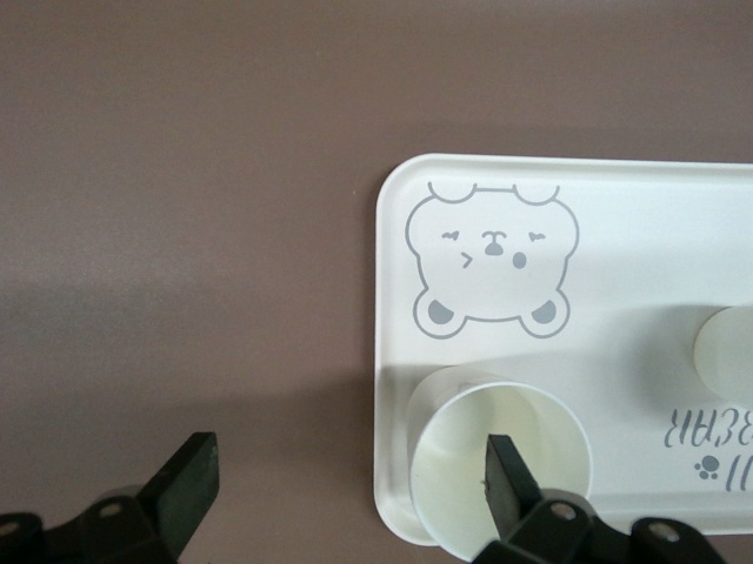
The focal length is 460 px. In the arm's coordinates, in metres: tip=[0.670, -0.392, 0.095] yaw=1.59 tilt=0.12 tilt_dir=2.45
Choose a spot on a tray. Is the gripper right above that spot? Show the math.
Tray: pixel (635, 212)
Where the gripper would land: (349, 395)
Offset right in the picture ≈ 0.175 m
Offset up in the picture ≈ 0.104 m
Picture right, in the arm's axes = (cos(yaw), sin(yaw)) = (cos(1.59), sin(1.59)) = (-0.019, 1.000)
Picture up, in the arm's axes = (-sin(yaw), cos(yaw)) = (-1.000, -0.019)
Move = offset right × picture right + offset up × picture up = 0.175 × (-0.019, 1.000) + 0.104 × (-1.000, -0.019) = (-0.107, 0.173) m
Target = tip + move = (0.670, -0.392) + (-0.107, 0.173) = (0.563, -0.219) m
Length of the move = √((-0.107)² + 0.173²) = 0.203 m
Lined up (within 0.02 m)? 0.203 ≥ 0.02, so no
